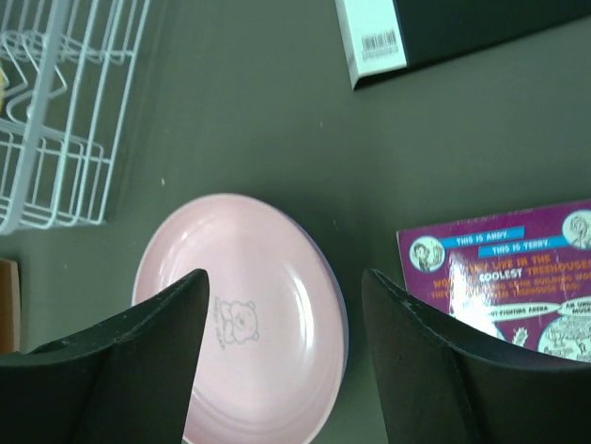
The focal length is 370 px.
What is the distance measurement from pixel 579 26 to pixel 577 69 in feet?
0.096

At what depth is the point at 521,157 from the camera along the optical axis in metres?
0.256

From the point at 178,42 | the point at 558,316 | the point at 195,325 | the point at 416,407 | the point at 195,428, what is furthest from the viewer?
the point at 178,42

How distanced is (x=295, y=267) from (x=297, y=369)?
7.8 cm

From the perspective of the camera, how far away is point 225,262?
0.311m

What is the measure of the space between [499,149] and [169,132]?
29.3 centimetres

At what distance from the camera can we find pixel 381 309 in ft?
0.382

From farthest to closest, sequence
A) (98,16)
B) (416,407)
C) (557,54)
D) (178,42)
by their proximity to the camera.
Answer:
(98,16), (178,42), (557,54), (416,407)

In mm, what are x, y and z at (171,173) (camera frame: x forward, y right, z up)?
(361, -122, 47)

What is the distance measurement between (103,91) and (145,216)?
0.155m

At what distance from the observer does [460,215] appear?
0.266m

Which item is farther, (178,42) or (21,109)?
(21,109)

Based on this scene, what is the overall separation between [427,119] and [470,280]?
12.5 centimetres

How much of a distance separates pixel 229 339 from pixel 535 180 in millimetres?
259

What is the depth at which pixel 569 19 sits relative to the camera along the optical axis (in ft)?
0.822

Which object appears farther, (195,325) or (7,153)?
(7,153)

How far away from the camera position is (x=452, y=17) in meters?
0.271

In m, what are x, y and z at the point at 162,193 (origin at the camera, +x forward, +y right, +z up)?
(0.362, -0.132, 0.028)

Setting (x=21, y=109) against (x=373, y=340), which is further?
(x=21, y=109)

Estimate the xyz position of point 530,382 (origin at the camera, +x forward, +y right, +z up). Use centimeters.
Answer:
(4.6, 3.0, -2.0)

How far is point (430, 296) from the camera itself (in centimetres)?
23.9

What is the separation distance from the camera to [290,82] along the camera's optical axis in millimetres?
324

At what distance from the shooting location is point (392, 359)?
0.106 metres
